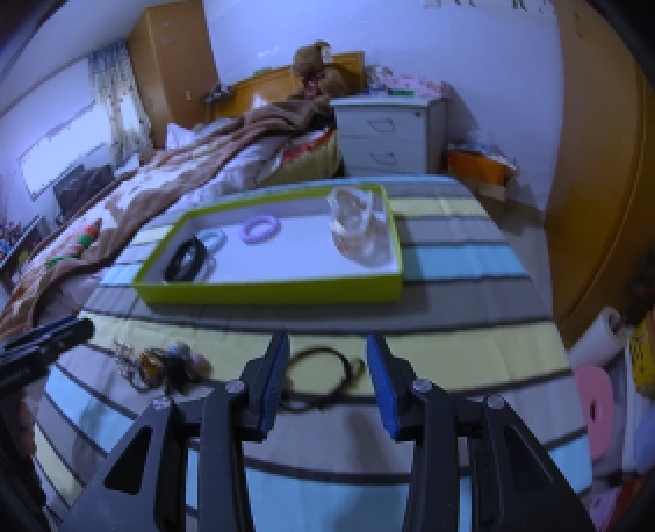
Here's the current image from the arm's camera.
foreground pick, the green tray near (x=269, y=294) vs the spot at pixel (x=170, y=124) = The green tray near (x=269, y=294).
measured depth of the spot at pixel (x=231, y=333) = 7.8 in.
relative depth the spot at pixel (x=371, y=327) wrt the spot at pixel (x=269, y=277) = -2.1 in.
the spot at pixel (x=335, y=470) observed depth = 4.5 in.
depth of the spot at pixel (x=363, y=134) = 35.0 in.
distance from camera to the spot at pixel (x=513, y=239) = 37.0 in.
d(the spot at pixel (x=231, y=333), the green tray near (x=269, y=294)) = 1.9 in.
